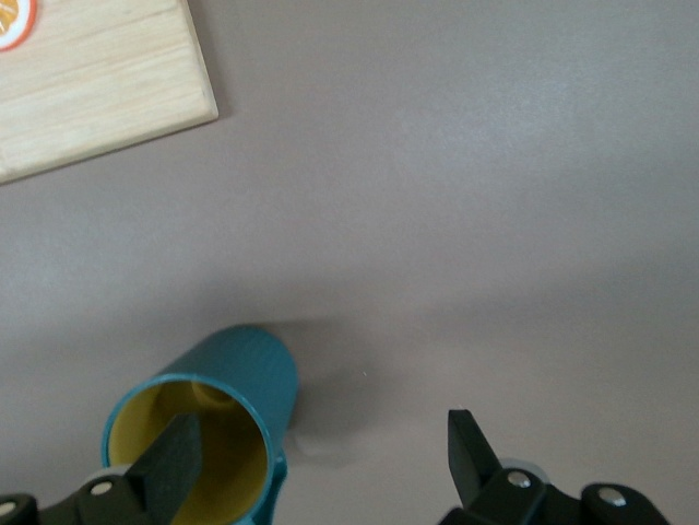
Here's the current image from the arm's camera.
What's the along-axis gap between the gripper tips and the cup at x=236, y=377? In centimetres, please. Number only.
4.1
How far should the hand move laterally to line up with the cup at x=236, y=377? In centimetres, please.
left 4.5
